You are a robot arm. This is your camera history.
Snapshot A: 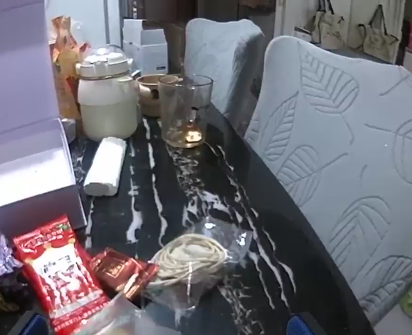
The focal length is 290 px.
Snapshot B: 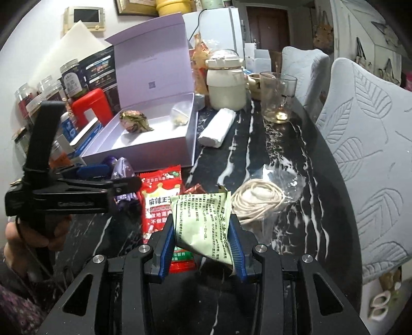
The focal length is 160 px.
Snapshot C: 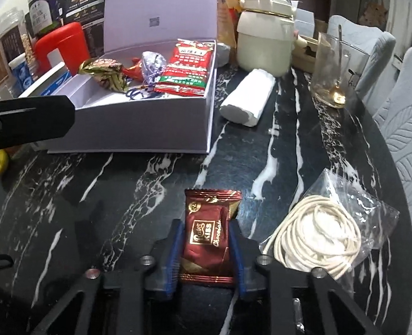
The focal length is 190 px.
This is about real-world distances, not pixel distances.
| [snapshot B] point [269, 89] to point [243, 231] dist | 12.0 in |
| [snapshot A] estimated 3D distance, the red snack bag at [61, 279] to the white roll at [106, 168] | 7.5 in |
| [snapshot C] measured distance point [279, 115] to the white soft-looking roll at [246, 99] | 2.0 in |
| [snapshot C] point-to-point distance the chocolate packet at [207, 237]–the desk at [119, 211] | 3.0 in |
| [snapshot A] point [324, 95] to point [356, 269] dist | 10.5 in |
